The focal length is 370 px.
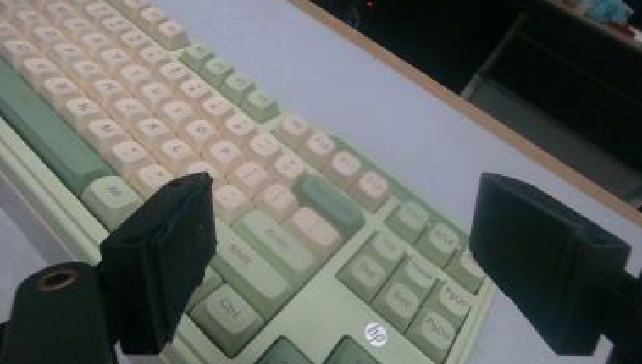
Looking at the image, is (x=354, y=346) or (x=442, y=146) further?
(x=442, y=146)

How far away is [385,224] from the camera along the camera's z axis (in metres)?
0.20

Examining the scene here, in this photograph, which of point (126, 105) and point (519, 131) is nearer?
point (126, 105)

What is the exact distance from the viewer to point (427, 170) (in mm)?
304

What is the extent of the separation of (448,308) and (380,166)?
0.303ft

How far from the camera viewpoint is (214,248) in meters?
0.10

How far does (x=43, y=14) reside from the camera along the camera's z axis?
0.22 metres

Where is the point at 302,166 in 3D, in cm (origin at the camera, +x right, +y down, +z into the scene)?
(-1.0, -0.8, 19.5)

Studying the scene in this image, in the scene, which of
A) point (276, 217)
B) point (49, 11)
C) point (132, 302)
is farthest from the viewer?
point (49, 11)

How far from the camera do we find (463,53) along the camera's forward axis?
150.1 centimetres

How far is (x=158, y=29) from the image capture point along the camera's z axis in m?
0.24

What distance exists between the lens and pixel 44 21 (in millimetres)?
214

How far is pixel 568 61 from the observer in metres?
1.30

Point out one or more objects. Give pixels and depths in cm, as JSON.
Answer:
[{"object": "keyboard", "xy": [166, 109], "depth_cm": 19.6}]

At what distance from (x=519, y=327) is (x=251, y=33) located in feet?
1.09

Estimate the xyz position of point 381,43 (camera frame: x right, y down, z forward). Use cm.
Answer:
(28.4, -64.8, 172.6)

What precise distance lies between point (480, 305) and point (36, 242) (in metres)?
0.20

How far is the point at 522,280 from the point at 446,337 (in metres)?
0.09
